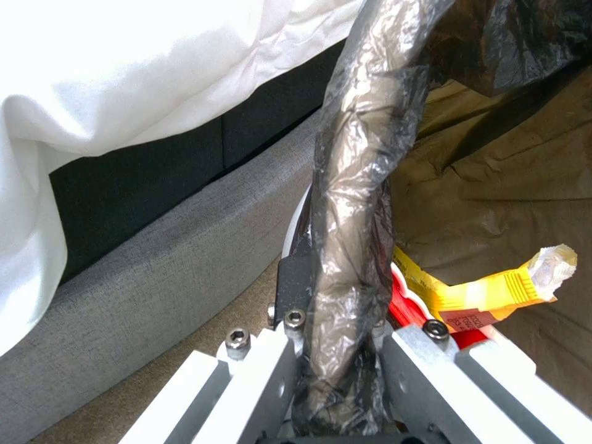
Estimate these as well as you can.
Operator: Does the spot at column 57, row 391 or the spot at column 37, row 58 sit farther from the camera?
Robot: the spot at column 57, row 391
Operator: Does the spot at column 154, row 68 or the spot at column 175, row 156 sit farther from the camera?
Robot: the spot at column 175, row 156
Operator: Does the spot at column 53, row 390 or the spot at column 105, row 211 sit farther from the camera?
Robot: the spot at column 53, row 390
